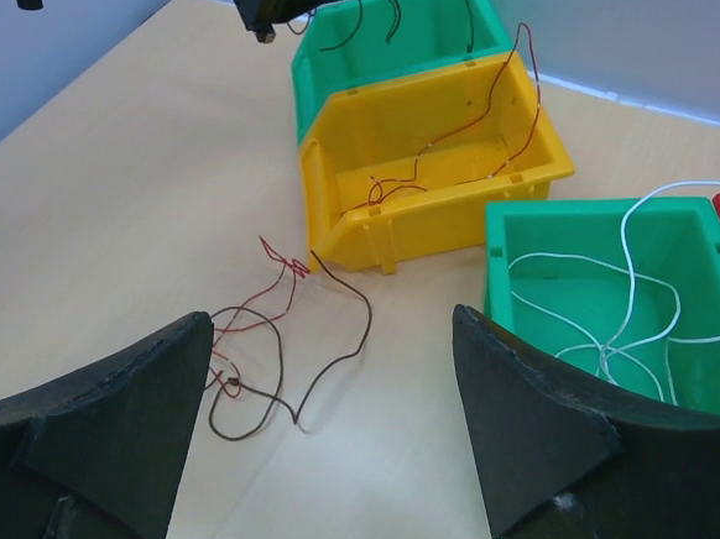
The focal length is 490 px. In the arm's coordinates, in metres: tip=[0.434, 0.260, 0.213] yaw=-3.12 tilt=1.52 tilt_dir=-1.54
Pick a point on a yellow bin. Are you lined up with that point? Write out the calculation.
Yellow bin: at (368, 134)
Where the gripper would land if it went straight down: (398, 468)
Gap right in the image ≈ -0.001 m
Gap up in the image ≈ 0.239 m
Image right, in the arm's axes = (cos(yaw), sin(yaw)) = (cos(-3.12), sin(-3.12)) = (-1.000, -0.022)
Image up, in the arm's axes = (-sin(yaw), cos(yaw)) = (0.022, -1.000)
Move = gap right × image right + gap up × image up = -0.001 × (-1.000, -0.022) + 0.239 × (0.022, -1.000) = (0.006, -0.239) m
Target = tip + move = (0.434, 0.260) + (0.006, -0.239) = (0.440, 0.021) m
Length of the move = √(0.006² + (-0.239)²) = 0.239 m
Lined up (within 0.02 m)? 0.239 ≥ 0.02, so no
